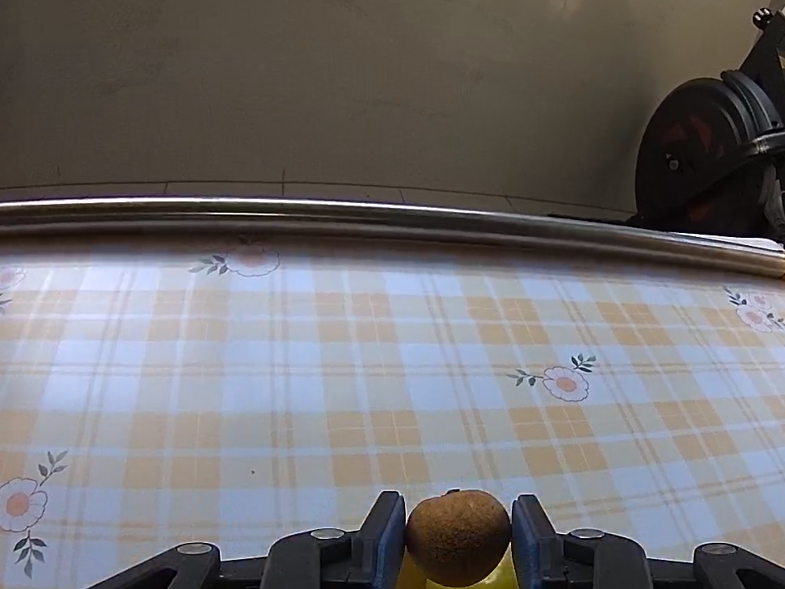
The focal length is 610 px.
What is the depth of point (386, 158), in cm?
144.0
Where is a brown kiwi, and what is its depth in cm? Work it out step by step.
Location: (458, 534)
Edges: (457, 490), (457, 586)
Span in the image = 586 - 490 = 96 px
Physical span ≈ 2.3 cm
Distance = focal length · physical span / span in the image = 610 · 2.3 / 96 = 14.6 cm
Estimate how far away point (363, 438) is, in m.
0.315
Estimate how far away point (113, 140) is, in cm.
120.2
